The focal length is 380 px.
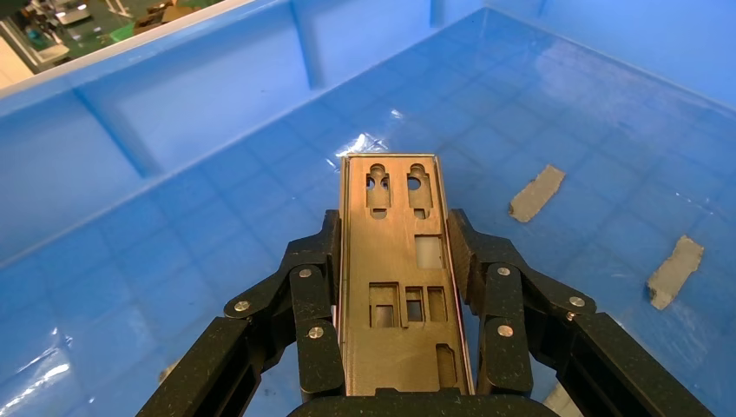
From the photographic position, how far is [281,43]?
231 millimetres

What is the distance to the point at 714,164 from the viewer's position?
0.221 meters

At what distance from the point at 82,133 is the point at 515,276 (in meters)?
0.210

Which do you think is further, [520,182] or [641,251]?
[520,182]

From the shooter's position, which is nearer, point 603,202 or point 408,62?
point 603,202

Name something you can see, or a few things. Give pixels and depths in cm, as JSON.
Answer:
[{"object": "plate", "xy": [400, 270], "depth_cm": 15.2}]

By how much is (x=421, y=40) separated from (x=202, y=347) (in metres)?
0.294

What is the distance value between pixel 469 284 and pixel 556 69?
0.227 metres

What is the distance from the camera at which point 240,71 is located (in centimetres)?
22.3

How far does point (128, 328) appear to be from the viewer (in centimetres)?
17.5

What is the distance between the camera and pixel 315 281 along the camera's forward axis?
0.113 m

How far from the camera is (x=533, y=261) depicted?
0.621ft

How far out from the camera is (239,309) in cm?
10.4

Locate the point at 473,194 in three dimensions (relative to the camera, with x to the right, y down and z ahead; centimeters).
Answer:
(6.0, -1.1, 21.7)

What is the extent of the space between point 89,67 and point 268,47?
9.2cm

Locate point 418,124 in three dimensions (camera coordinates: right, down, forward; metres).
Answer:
(0.033, -0.059, 0.252)

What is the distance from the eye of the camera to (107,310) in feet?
0.593
